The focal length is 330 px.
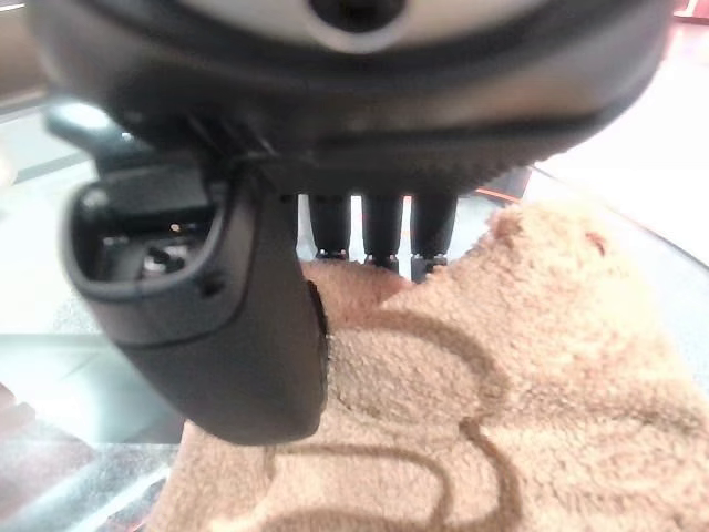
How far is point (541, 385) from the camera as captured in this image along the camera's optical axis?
7.9 centimetres

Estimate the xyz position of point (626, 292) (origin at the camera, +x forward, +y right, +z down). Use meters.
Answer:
(0.082, 0.067, 0.004)

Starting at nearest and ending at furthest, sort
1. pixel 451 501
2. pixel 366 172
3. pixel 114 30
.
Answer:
pixel 114 30 → pixel 366 172 → pixel 451 501

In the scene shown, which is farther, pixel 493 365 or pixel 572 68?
pixel 493 365

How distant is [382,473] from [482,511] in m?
0.03

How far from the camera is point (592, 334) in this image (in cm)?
8.0

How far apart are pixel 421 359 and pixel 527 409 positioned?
1.15 inches

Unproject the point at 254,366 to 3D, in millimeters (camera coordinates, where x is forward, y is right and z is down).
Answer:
(62, -18, 16)

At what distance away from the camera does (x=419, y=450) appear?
88 mm

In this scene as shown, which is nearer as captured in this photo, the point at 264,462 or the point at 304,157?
the point at 304,157

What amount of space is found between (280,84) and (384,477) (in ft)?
0.30

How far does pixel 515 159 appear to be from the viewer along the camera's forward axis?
0.06m

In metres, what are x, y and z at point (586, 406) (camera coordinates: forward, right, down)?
(0.081, 0.057, 0.031)

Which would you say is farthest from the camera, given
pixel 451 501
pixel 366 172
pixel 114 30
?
pixel 451 501

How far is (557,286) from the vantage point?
7.8 centimetres

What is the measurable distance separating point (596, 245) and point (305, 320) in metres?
0.07

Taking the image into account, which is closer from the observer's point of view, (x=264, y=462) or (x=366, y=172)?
(x=366, y=172)

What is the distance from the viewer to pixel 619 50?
0.05 metres

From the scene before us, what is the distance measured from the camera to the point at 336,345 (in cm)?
8.2

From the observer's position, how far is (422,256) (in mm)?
128

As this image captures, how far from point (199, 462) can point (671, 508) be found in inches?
4.57

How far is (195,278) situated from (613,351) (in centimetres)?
9.3

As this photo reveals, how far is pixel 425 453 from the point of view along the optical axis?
0.09 metres
